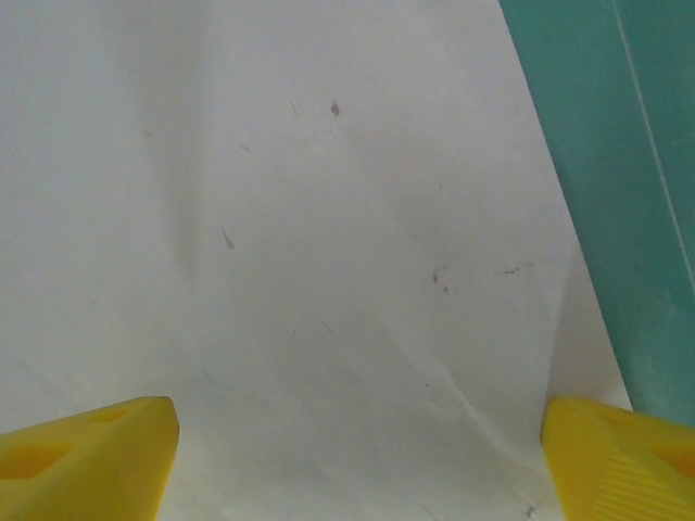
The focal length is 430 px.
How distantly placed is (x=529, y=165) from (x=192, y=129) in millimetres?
74

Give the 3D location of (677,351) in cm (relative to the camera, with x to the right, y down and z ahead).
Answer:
(6.8, 1.9, 8.8)

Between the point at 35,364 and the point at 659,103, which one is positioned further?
the point at 35,364

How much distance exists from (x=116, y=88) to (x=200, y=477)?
0.310 feet

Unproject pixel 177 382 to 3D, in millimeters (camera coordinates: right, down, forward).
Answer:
(-42, 29, 102)

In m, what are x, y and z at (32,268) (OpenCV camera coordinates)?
(-0.079, 0.002, 0.104)

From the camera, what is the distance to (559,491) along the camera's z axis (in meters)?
0.09

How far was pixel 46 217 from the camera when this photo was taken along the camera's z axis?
10.2 centimetres

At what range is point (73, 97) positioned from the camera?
9.8 centimetres

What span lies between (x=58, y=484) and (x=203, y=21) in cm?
9.1

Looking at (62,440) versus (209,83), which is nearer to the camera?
(62,440)

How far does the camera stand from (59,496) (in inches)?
2.33

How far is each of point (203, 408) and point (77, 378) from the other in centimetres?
3.3

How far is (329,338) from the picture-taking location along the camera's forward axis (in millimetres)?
97

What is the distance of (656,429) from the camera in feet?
0.24

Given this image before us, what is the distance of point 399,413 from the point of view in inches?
3.81

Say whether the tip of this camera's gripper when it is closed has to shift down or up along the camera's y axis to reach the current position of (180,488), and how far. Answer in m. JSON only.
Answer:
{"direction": "down", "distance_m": 0.022}

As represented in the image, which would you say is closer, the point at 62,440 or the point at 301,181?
the point at 62,440

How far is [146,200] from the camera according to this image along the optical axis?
98 millimetres

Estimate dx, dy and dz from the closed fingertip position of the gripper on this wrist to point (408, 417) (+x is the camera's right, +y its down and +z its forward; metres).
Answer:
(0.011, 0.001, 0.004)

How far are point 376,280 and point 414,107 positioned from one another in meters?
0.04

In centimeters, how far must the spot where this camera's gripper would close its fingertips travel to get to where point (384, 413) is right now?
0.7

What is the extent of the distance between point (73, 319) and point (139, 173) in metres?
0.04

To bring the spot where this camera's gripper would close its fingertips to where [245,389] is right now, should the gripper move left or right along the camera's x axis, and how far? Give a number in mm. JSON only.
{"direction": "left", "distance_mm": 27}

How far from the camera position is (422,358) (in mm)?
95
